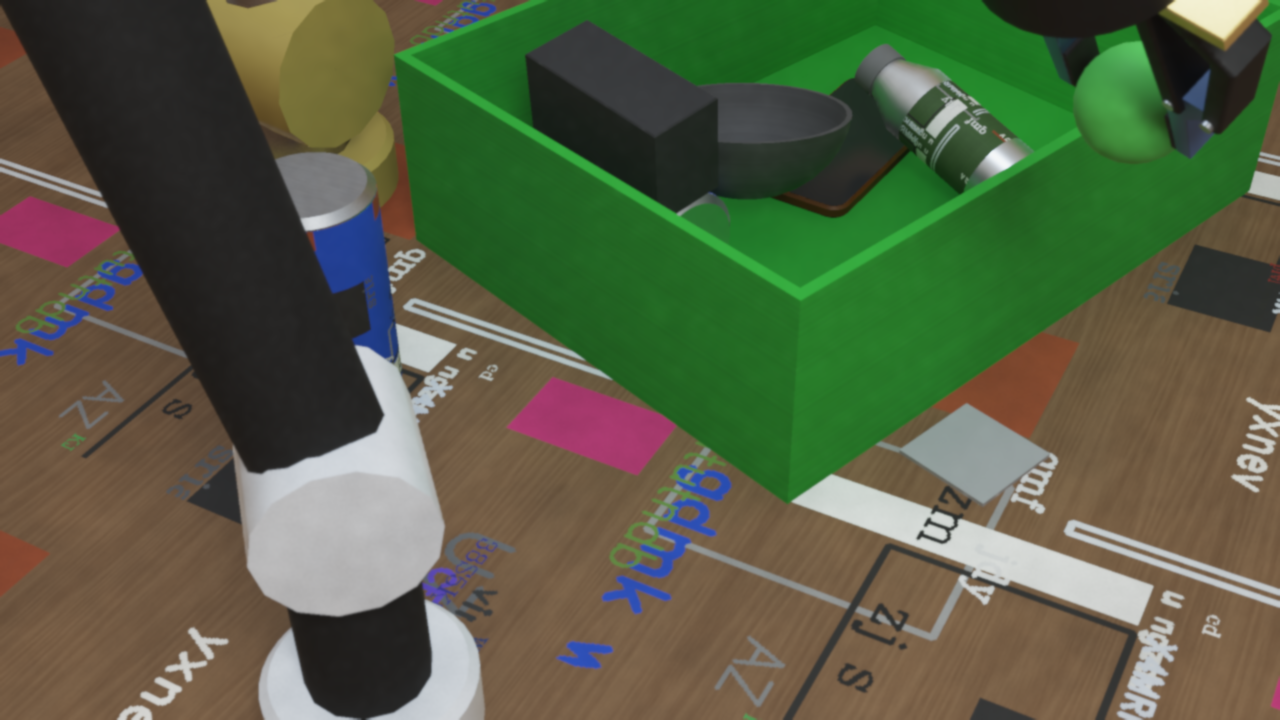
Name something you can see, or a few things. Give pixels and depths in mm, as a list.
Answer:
- box (625, 114): 782 mm
- tile (974, 454): 768 mm

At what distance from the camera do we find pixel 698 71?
101.1 centimetres

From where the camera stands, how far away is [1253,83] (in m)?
0.48

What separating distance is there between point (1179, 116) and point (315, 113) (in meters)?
0.51

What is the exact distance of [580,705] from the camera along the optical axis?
0.65 m

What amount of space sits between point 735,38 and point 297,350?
58.9 centimetres

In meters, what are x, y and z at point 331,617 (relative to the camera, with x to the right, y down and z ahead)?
(-0.112, 0.093, 0.571)

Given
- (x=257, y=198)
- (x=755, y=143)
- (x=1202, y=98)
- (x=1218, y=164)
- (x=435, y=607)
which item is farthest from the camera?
(x=1218, y=164)

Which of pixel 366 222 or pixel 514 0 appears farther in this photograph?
pixel 514 0

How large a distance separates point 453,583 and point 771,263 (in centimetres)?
28.8

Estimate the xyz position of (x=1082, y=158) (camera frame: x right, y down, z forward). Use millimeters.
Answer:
(220, -100, 784)

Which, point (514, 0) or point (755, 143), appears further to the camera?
point (514, 0)

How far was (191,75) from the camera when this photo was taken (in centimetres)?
43.3

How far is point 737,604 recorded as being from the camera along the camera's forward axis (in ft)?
2.29

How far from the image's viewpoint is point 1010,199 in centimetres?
75.4

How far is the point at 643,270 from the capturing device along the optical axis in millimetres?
752

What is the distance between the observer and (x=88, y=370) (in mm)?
830

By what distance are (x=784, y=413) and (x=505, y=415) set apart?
15.7 cm
